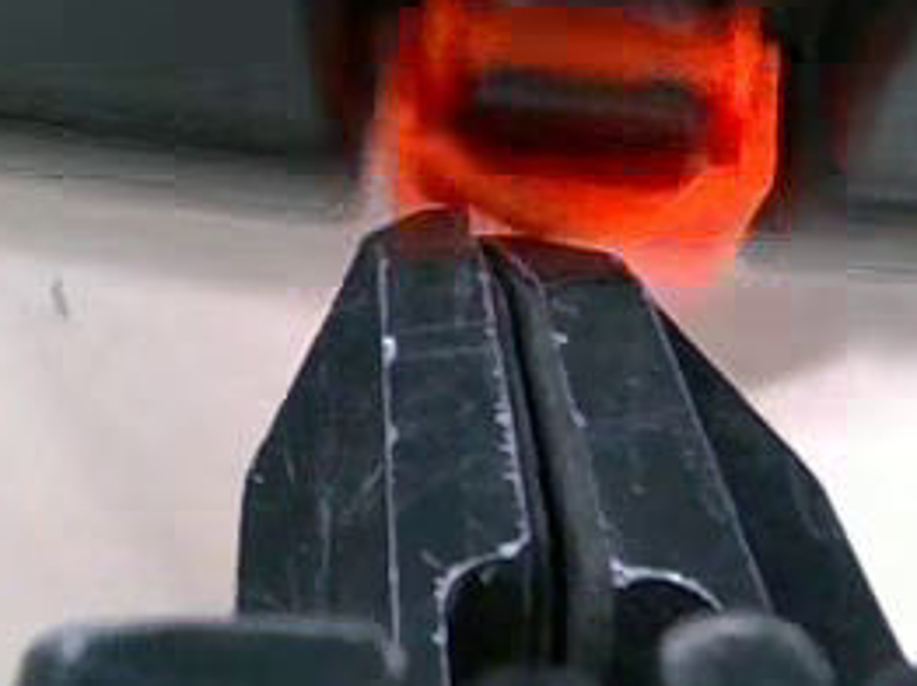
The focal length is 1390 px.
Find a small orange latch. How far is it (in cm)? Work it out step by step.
Location: (666, 187)
Endpoints: (380, 108), (774, 146)
Span in the image = √((774 − 380)² + (146 − 108)²) = 396 px
Real span ≈ 2.8 cm
Distance from the camera = focal length × real span ÷ span in the image = 1390 × 2.8 ÷ 396 = 9.8 cm
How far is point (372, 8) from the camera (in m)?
0.096
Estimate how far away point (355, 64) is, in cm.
9.5
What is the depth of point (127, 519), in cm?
12.8
